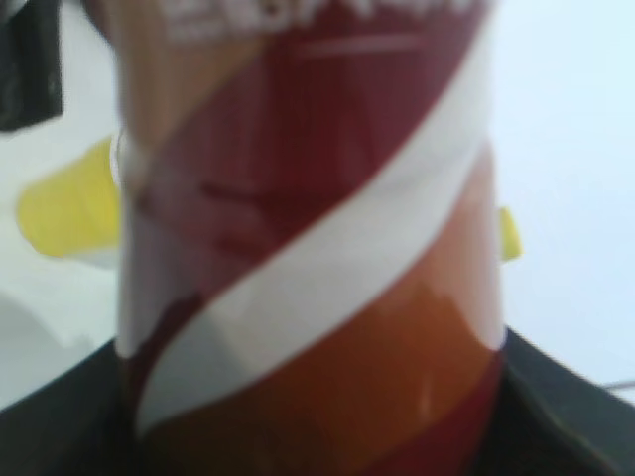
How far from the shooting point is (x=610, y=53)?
398mm

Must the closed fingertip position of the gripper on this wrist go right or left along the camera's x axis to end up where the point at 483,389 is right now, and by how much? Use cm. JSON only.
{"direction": "right", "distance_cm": 2.8}

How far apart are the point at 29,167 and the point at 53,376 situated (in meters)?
0.12

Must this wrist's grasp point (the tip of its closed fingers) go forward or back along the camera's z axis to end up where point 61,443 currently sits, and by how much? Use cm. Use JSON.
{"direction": "back", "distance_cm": 5.9}

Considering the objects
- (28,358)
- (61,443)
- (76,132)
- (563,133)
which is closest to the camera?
(61,443)

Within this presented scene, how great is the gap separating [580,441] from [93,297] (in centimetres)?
25.4

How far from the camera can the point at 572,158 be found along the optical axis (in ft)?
1.35

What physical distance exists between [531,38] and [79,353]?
0.39 metres

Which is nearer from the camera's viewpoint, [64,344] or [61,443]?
[61,443]

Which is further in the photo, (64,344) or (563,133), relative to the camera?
(563,133)

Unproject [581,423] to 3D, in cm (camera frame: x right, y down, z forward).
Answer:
(3.4, 2.7, 6.5)

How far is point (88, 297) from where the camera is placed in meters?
0.26

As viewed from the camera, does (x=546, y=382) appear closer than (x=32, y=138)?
Yes

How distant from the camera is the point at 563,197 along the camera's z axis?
41.5 centimetres

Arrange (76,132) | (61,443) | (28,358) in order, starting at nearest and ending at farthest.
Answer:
(61,443) < (28,358) < (76,132)

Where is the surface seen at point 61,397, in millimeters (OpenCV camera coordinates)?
(-39, 27, 75)

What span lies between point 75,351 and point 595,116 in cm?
41.3

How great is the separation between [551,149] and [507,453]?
0.39m

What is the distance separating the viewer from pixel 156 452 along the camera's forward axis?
0.08 metres

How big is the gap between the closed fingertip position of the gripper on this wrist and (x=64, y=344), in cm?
17.3

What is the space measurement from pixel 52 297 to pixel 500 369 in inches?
9.20

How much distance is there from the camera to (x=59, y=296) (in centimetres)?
24.9

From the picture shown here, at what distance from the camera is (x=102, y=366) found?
83 mm

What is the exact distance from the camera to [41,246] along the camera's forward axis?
25.0 cm

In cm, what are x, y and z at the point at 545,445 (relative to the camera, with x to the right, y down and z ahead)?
(2.8, 2.8, 6.1)

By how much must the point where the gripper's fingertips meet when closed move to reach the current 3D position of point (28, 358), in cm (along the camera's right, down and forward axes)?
(-13.1, 3.8, 10.2)

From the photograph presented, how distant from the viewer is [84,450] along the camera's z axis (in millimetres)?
62
